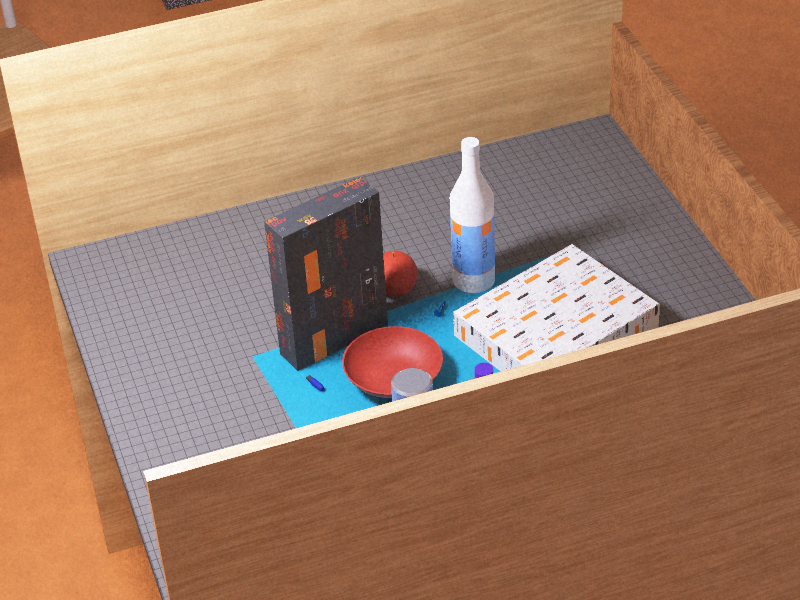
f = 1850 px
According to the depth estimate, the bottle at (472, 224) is 10 ft from the camera.
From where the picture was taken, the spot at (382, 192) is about 12 ft away.
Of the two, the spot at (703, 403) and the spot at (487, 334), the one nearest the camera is the spot at (703, 403).
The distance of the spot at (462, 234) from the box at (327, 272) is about 1 ft.
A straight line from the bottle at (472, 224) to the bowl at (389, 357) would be 1 ft long.
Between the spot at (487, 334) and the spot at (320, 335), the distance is 1 ft.
